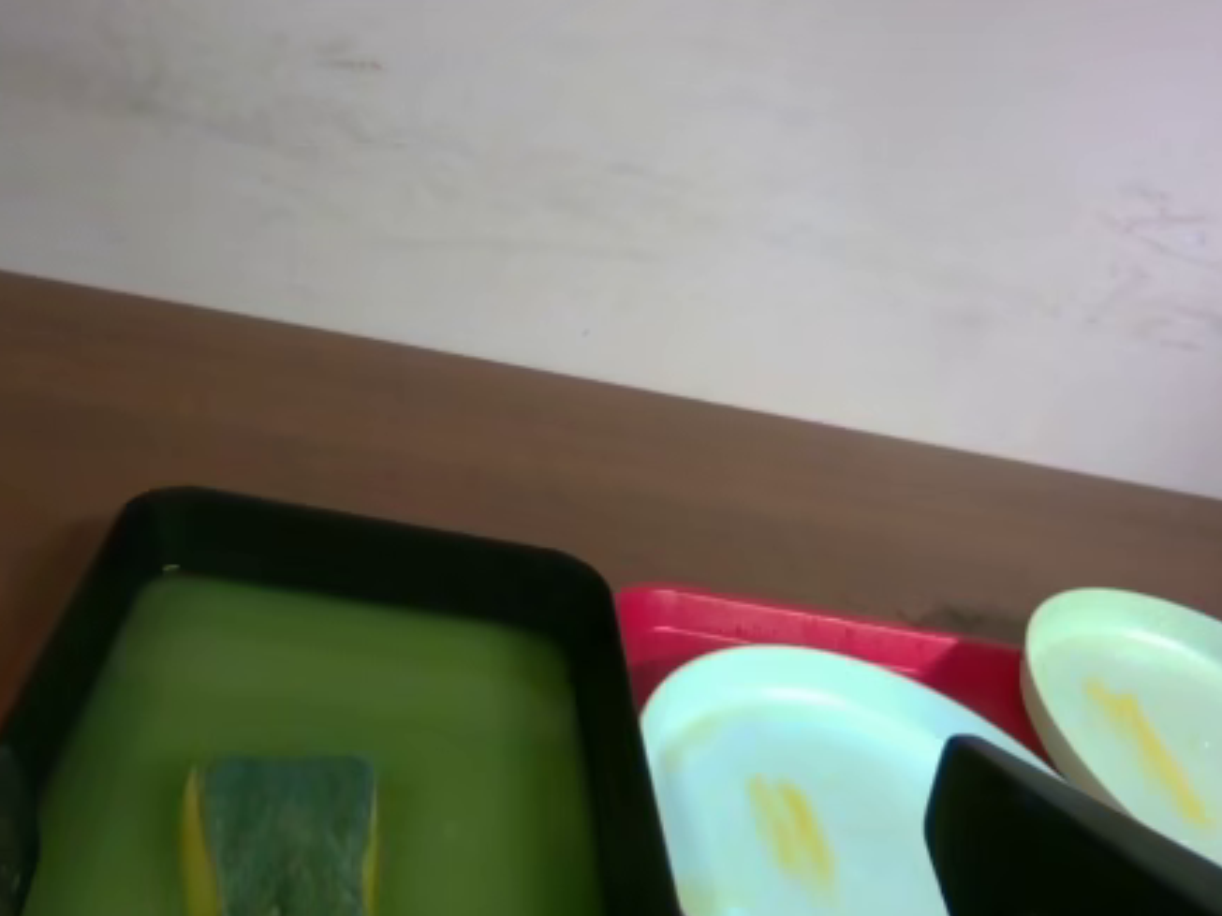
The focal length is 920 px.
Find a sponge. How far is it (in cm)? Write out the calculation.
Location: (276, 810)
Edge pixels: (183, 870), (374, 864)
Size in pixels = √((374 − 183)² + (870 − 864)²) = 191 px
Physical size ≈ 5.2 cm
Distance from the camera = focal length × physical size ÷ size in pixels = 920 × 5.2 ÷ 191 = 25.0 cm
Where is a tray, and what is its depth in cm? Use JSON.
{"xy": [257, 605], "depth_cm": 35.9}
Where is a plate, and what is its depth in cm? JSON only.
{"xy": [1195, 726], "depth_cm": 41.7}
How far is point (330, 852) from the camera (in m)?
0.25
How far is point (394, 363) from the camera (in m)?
0.60
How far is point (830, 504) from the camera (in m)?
0.57
